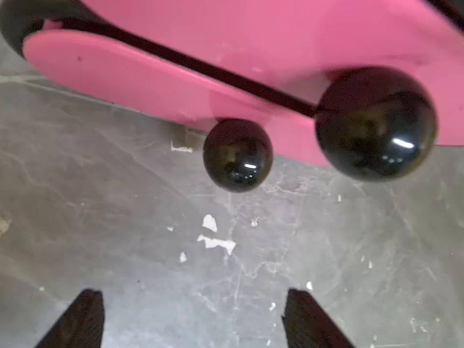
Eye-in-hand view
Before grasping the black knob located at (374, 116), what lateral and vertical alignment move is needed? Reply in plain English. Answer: 1.8 in right and 2.2 in up to line up with the black knob located at (374, 116).
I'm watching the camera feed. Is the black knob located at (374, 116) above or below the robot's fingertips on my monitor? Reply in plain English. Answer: The black knob located at (374, 116) appears above the robot's fingertips in the photo.
